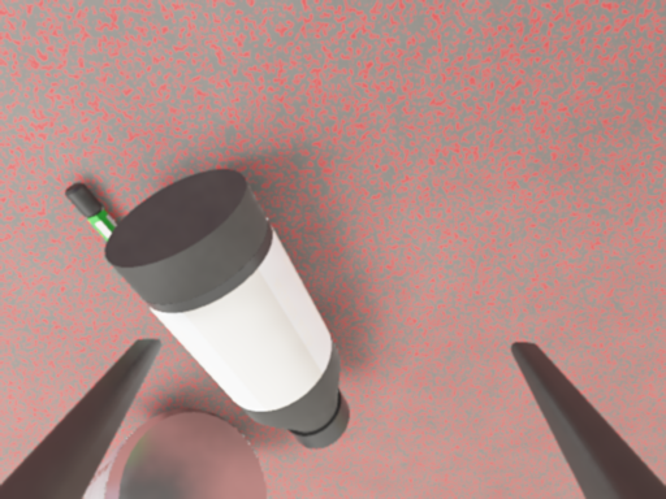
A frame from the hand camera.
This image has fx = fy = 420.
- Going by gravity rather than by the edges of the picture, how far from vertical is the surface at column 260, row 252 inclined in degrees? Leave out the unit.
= 25
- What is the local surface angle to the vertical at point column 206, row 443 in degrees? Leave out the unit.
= 0
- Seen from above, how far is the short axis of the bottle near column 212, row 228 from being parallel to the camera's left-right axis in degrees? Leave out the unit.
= 14
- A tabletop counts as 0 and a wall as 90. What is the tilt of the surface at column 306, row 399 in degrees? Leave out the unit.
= 28
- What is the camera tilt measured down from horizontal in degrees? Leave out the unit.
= 51
